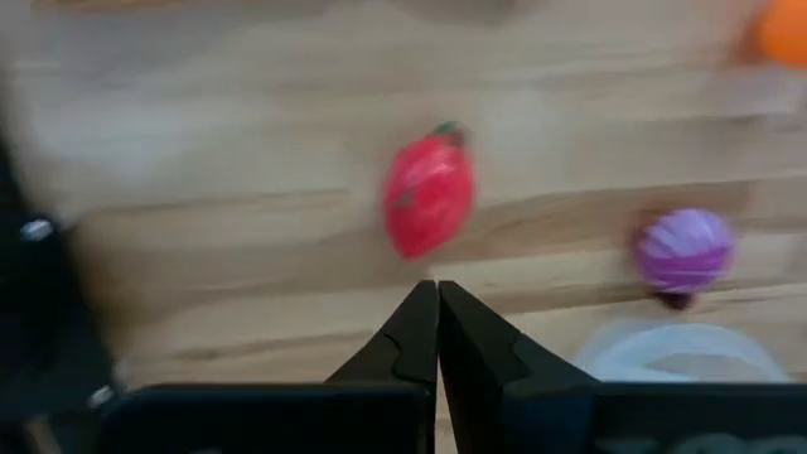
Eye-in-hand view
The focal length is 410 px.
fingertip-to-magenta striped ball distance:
21 cm
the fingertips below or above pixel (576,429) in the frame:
above
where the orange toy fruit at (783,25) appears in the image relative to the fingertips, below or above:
above
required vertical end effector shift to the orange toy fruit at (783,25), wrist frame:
up: 9 cm
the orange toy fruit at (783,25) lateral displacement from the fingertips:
right: 20 cm
